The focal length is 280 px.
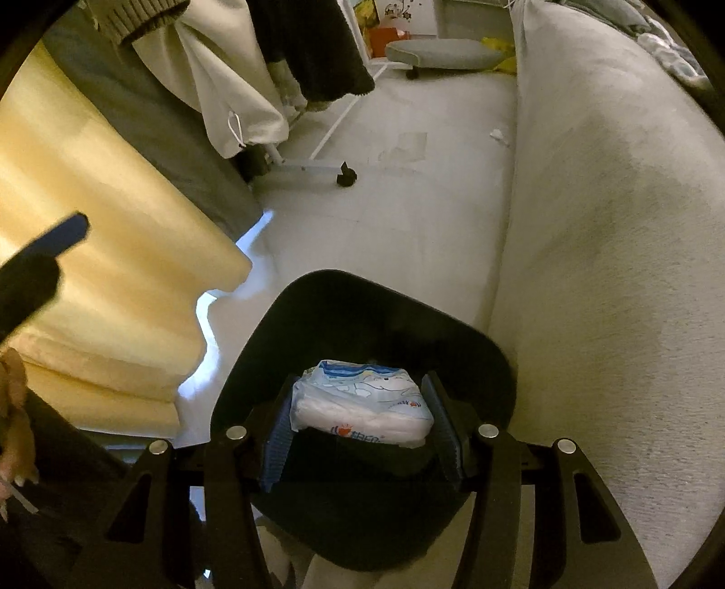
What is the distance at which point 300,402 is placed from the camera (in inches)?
4.07

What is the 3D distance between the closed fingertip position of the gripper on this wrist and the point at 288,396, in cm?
4.1

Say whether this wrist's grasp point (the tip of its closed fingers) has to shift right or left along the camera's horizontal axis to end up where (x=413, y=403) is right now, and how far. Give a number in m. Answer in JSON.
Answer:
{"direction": "right", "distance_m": 0.019}

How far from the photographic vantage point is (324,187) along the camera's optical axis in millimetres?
656

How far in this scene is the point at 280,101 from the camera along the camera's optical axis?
35.0 cm

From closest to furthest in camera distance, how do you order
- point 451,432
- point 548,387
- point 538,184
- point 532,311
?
point 451,432 < point 548,387 < point 532,311 < point 538,184

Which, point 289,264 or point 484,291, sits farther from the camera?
point 289,264

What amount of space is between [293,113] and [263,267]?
464 millimetres

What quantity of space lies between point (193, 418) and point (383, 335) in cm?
60.2

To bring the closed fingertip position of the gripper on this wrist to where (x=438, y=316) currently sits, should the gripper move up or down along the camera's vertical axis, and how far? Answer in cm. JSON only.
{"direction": "up", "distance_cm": 2.8}

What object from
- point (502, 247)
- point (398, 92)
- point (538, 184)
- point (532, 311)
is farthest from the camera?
point (398, 92)

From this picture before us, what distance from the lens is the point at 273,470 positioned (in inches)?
2.76

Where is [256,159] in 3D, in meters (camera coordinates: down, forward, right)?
(-0.376, 0.614, -0.274)

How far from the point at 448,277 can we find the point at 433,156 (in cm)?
34.6

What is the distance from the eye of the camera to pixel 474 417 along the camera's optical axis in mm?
85

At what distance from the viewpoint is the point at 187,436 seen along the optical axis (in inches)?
21.10

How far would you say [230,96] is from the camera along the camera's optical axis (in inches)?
10.63

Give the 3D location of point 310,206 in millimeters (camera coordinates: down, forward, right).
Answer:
(-239, 644, -127)

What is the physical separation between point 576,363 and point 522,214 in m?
0.28

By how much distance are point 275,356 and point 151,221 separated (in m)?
0.36

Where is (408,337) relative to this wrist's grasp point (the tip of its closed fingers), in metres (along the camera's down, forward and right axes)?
(-0.012, 0.074, 0.032)

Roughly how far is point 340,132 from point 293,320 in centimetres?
73.4

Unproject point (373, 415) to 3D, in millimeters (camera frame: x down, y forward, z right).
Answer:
(41, 97, 4)

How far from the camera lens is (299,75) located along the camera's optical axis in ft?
1.07

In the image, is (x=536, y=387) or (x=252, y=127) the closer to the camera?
(x=536, y=387)

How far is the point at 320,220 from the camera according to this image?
2.035 ft

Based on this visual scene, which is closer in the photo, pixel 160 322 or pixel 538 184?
pixel 538 184
